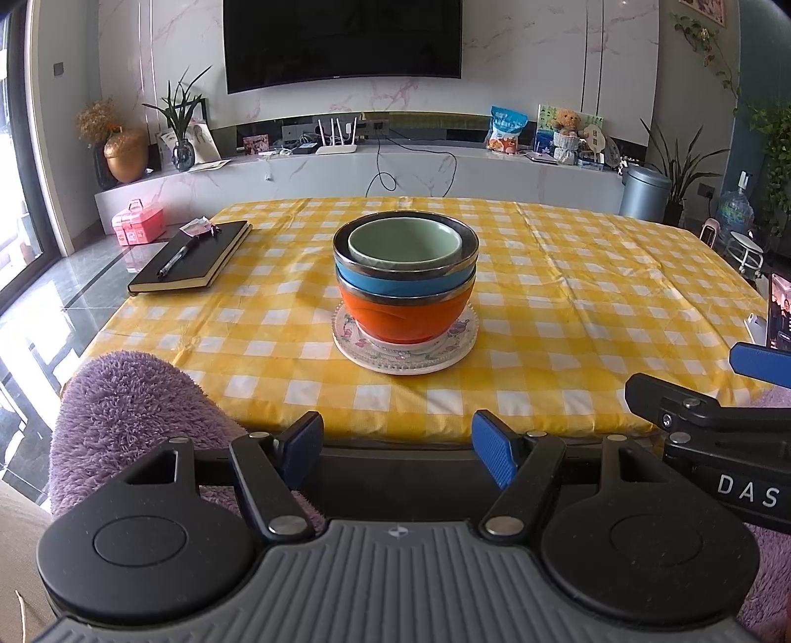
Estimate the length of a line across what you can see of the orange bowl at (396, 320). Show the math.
Actual size ~ 10.4 cm
Edges: (348, 310), (463, 308)
Size in the image = sqrt((463 - 348)**2 + (310 - 308)**2) = 115 px
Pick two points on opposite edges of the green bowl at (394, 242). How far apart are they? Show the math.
Actual size ~ 10.3 cm
Edges: (348, 243), (461, 243)
Size in the image = 461 - 348 = 113 px
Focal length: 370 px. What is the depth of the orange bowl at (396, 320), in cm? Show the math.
Depth = focal length * actual size / size in the image = 370 * 10.4 / 115 = 33.5 cm
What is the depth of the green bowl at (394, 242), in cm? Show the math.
Depth = focal length * actual size / size in the image = 370 * 10.3 / 113 = 33.7 cm
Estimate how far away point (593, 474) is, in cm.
8.4
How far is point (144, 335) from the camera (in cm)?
37.7
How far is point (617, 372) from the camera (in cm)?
33.6
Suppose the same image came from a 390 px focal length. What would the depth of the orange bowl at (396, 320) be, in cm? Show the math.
Depth = focal length * actual size / size in the image = 390 * 10.4 / 115 = 35.3 cm
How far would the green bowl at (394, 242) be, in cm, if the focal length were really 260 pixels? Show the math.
Depth = focal length * actual size / size in the image = 260 * 10.3 / 113 = 23.7 cm
